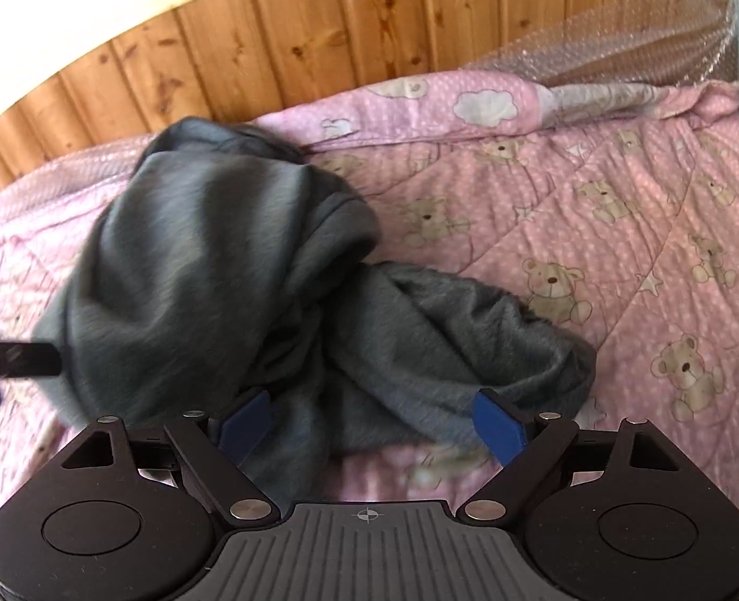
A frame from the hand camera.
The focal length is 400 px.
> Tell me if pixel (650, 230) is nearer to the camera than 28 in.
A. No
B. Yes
B
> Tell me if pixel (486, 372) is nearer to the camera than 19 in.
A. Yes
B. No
A
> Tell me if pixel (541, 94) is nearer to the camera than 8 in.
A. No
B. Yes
A
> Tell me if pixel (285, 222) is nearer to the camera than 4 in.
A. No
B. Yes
A
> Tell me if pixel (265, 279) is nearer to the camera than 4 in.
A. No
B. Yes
A
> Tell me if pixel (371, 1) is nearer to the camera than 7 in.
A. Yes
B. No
B
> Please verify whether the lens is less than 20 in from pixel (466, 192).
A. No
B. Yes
B
